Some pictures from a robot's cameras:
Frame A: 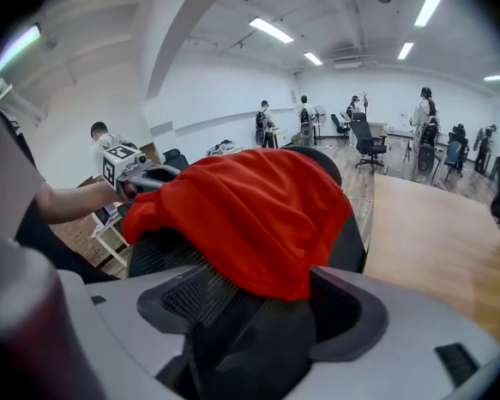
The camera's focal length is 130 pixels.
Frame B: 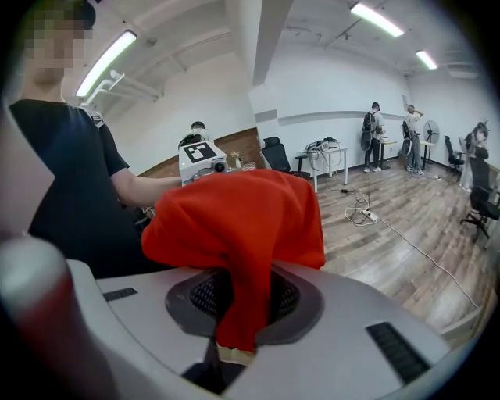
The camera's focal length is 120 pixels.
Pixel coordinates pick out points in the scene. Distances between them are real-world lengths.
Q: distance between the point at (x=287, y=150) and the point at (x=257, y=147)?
~61 cm
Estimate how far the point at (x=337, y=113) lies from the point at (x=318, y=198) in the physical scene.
~194 cm
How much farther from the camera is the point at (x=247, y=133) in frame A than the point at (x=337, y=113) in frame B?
146 cm
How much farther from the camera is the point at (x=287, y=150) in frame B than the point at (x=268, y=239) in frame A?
208 cm
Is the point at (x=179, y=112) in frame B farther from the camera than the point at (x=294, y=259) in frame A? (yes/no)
yes
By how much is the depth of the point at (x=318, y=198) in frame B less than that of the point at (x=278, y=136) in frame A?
227 cm
